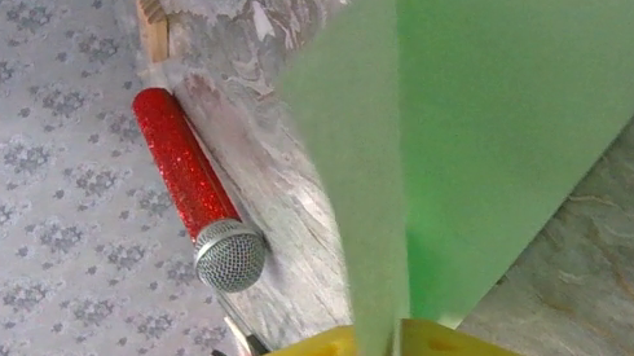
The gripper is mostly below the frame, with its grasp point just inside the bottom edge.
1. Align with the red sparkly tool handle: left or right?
Left.
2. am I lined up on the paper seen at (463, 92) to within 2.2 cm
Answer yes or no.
No.
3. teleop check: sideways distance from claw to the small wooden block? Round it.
Left: 18 cm.
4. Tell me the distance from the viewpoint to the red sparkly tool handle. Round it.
About 39 cm.
